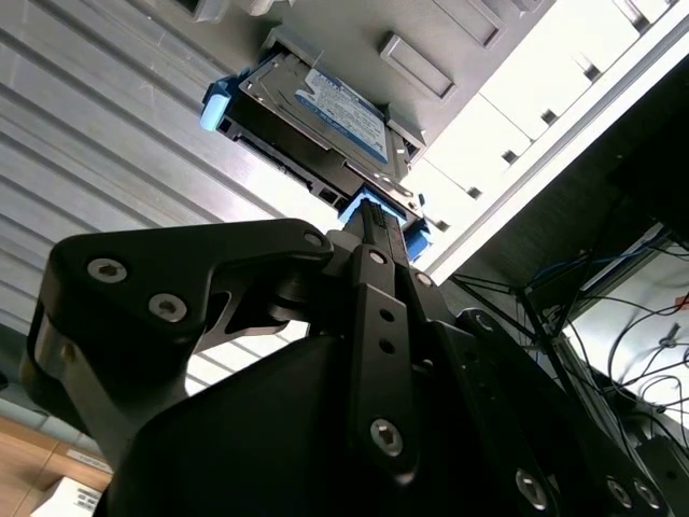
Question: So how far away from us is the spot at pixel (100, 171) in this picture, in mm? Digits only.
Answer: 362

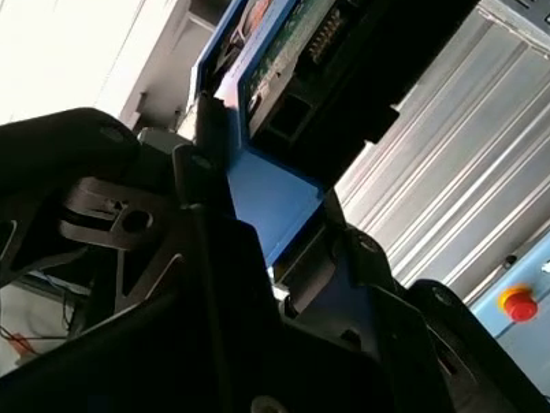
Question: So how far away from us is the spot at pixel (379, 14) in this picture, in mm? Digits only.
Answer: 114

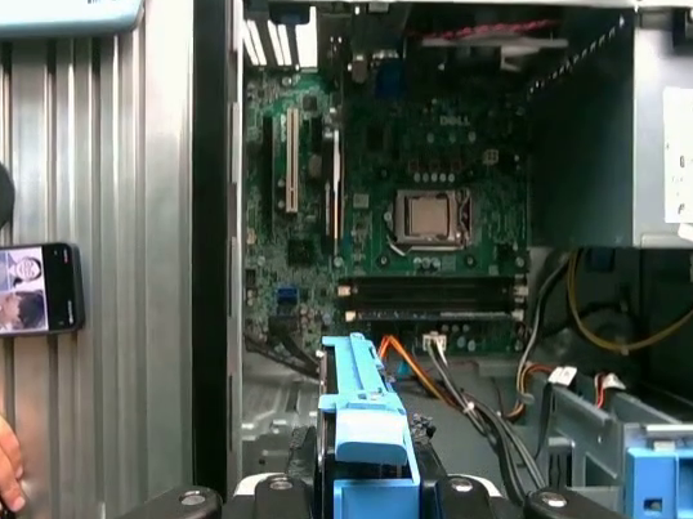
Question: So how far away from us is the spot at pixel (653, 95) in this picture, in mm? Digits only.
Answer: 304

